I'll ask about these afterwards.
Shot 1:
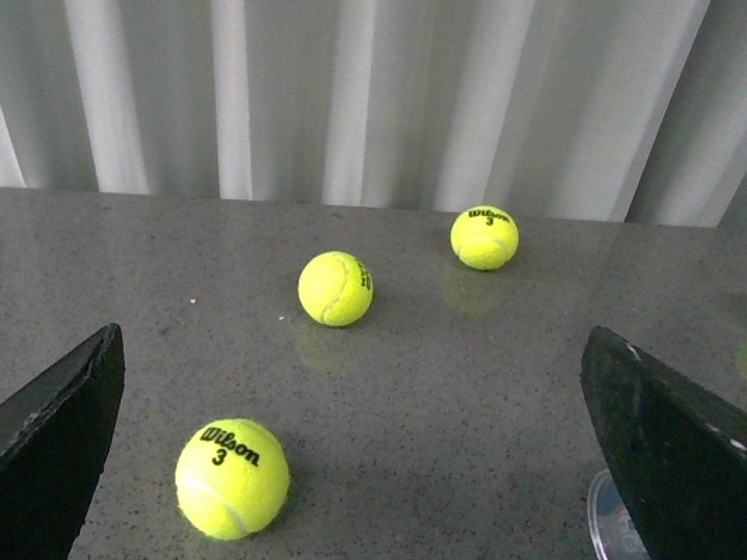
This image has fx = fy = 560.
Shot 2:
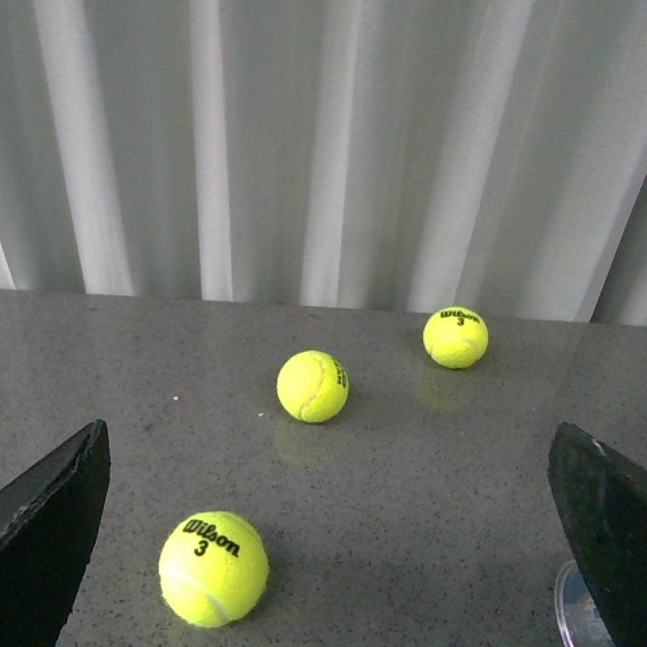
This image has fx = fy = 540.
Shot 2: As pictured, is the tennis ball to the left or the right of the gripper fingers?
Left.
